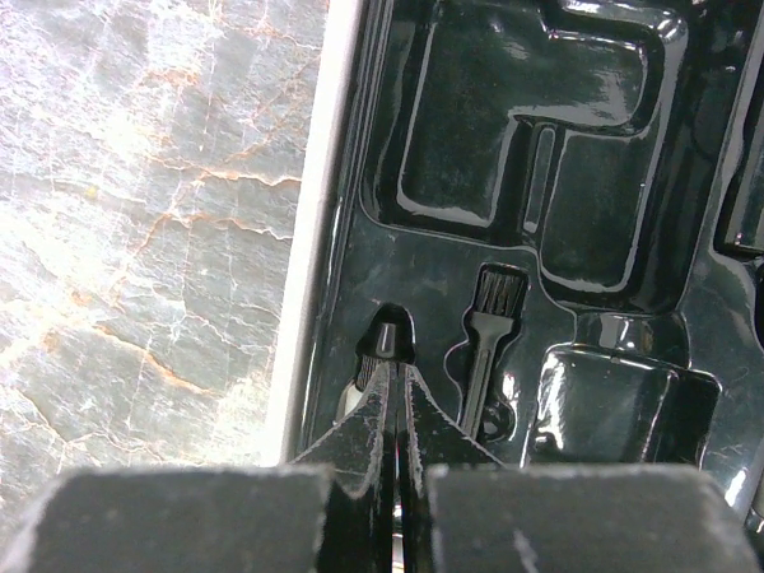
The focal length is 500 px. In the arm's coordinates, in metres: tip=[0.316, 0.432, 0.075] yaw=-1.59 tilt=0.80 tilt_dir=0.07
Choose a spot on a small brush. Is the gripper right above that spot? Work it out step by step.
Small brush: at (499, 289)
Spot straight below the gripper: (412, 347)
Offset right in the image ≈ 0.031 m
Offset up in the image ≈ 0.026 m
Image right, in the arm's axes = (cos(yaw), sin(yaw)) = (cos(-1.59), sin(-1.59)) = (-0.019, -1.000)
Image up, in the arm's axes = (-sin(yaw), cos(yaw)) = (1.000, -0.019)
Move = offset right * image right + offset up * image up = 0.031 * (-0.019, -1.000) + 0.026 * (1.000, -0.019) = (0.025, -0.031) m
Target = tip + move = (0.316, 0.432) + (0.025, -0.031) = (0.341, 0.401) m
Distance to move = sqrt(0.025^2 + (-0.031)^2) = 0.040 m
Lined up (within 0.02 m)? 0.040 >= 0.02, so no
